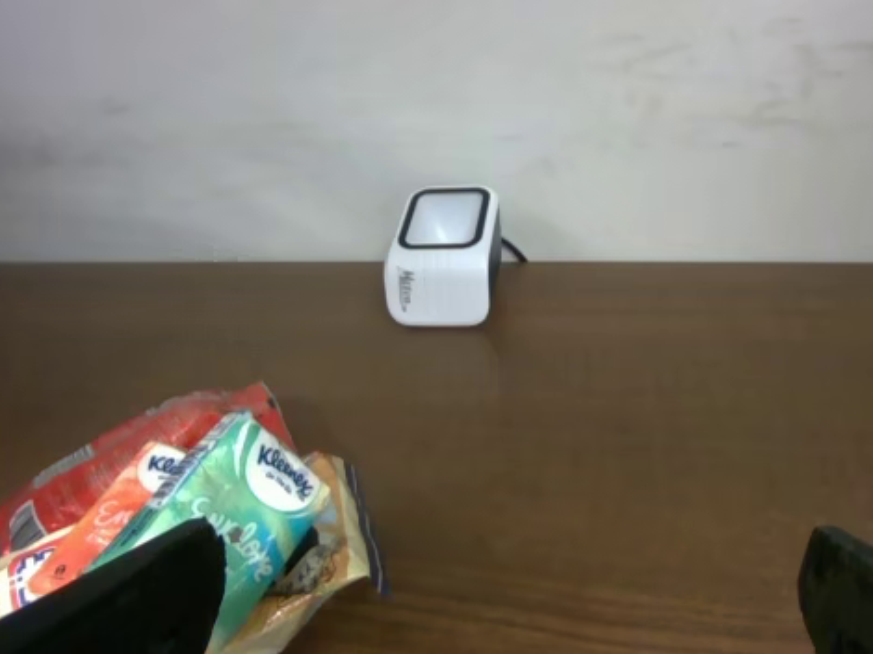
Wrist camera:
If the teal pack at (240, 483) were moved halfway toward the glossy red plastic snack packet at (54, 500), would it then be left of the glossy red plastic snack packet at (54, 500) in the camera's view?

No.

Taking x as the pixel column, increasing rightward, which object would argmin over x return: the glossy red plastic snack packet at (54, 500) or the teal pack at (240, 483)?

The glossy red plastic snack packet.

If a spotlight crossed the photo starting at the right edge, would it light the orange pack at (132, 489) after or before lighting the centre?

After.

